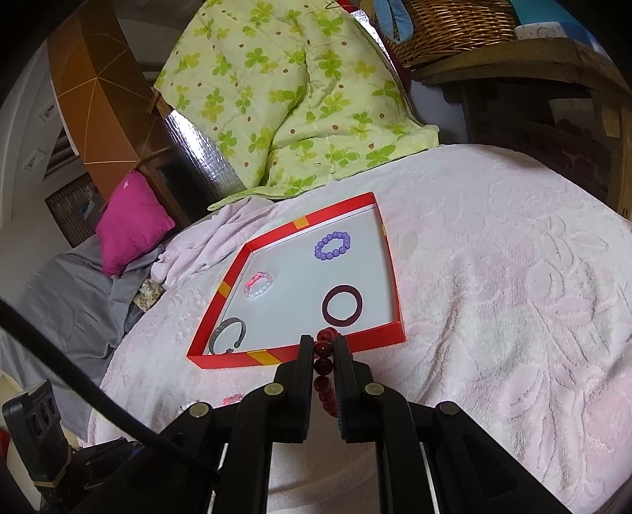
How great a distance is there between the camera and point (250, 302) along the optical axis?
0.346m

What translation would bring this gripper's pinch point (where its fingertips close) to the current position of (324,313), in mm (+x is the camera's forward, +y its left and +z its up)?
(132, -3, -1)

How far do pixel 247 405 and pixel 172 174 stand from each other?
1.189 metres

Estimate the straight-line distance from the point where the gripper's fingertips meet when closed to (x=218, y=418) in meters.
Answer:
0.072

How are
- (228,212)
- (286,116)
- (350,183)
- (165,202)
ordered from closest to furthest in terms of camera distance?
(350,183)
(228,212)
(286,116)
(165,202)

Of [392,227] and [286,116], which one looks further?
[286,116]

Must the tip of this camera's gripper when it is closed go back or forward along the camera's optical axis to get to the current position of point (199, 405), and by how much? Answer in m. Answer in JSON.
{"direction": "back", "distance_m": 0.063}

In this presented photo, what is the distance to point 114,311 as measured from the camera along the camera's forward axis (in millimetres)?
603

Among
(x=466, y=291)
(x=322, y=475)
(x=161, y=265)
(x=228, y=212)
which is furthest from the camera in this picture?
(x=161, y=265)

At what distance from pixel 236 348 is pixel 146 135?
1.139 meters

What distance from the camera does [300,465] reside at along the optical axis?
0.497ft

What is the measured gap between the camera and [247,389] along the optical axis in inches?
9.15

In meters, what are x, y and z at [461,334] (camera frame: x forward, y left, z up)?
(0.170, -0.115, -0.045)

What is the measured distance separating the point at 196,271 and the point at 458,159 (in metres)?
0.750

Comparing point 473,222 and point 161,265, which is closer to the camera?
point 473,222

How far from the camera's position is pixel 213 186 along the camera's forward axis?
40.89 inches

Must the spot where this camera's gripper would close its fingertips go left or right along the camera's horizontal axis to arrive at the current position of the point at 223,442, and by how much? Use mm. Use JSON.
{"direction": "left", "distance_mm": 33}

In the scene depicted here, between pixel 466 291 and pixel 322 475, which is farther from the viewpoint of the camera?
pixel 466 291

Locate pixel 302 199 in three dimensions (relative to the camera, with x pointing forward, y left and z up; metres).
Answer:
(0.636, 0.049, 0.217)

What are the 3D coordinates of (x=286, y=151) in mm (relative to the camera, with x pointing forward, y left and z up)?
(803, 124, 469)

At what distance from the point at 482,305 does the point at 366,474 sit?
0.559ft

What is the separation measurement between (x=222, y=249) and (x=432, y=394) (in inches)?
23.94

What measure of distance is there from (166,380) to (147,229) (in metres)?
0.684

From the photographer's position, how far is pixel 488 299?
0.614ft

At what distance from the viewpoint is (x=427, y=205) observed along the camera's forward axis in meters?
0.340

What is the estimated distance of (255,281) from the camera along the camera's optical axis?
1.259ft

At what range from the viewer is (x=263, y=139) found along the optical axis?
78.0 centimetres
